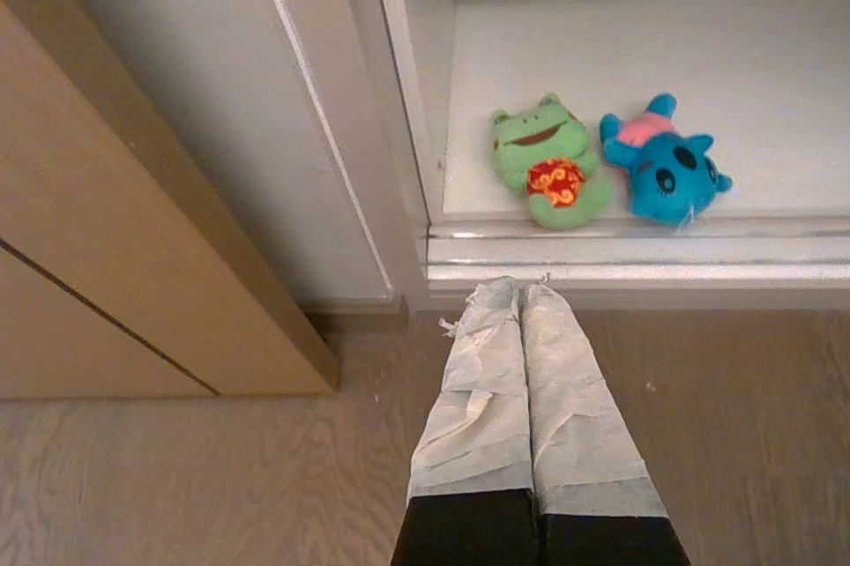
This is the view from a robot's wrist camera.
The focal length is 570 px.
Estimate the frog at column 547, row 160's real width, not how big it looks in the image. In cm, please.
11.9 centimeters
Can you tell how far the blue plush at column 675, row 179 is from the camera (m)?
0.678 meters
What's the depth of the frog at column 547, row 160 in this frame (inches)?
28.4 inches
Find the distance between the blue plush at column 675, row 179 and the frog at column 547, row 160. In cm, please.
15.7 centimeters
